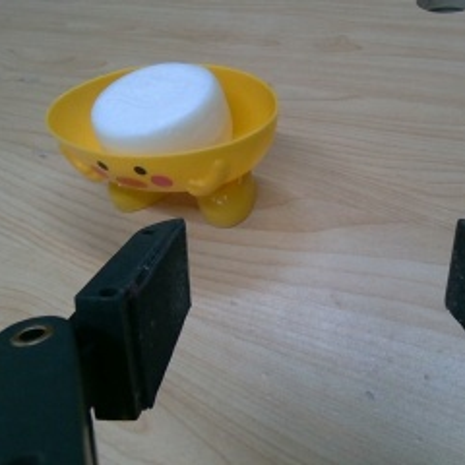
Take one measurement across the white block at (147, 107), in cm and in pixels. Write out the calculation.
True size ≈ 6.2 cm
Edge pixels: (93, 107), (225, 107)
Size in pixels = 225 − 93 = 132 px
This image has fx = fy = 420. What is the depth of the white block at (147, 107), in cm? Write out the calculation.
Distance from the camera = focal length × true size / size in pixels = 420 × 6.2 / 132 = 19.7 cm
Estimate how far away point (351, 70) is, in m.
0.302
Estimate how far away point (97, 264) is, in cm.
22.0
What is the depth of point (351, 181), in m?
0.231
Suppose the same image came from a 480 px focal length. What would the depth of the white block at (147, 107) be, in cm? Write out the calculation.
Distance from the camera = focal length × true size / size in pixels = 480 × 6.2 / 132 = 22.5 cm
